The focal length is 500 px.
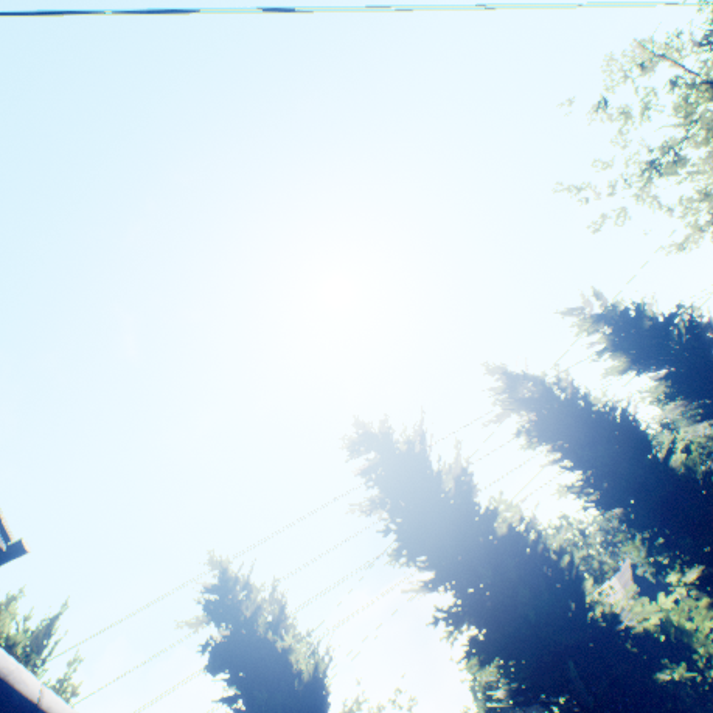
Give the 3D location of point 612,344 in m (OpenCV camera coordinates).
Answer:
(9.27, -0.44, 19.37)

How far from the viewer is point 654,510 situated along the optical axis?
45.1 ft

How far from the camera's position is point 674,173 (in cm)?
3299

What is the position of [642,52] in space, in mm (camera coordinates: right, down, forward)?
(14615, -15810, 27552)

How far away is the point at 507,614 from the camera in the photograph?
1121cm

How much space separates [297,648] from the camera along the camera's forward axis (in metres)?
10.5

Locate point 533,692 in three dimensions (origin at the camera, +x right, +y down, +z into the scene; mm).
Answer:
(3631, 7048, 10851)

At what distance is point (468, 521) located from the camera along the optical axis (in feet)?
41.8

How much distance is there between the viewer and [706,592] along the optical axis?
45.2ft

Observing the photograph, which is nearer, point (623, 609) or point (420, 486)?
point (623, 609)

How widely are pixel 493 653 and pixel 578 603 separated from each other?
7.36 ft

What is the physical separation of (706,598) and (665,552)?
1.54 meters

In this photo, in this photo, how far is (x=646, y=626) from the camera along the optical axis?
10312mm

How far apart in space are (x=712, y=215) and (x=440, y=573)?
91.6 feet

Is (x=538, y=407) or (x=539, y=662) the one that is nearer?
(x=539, y=662)

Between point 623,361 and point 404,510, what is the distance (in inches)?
443

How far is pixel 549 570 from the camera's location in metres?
11.9

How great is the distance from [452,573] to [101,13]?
12.6m

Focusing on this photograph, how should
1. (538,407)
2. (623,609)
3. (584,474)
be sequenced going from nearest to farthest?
(623,609), (584,474), (538,407)

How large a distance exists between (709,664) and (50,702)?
12086 millimetres

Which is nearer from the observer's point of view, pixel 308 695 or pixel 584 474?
pixel 308 695

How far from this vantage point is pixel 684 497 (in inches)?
557

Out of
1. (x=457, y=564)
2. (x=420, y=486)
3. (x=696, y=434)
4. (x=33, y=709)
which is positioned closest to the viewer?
(x=33, y=709)
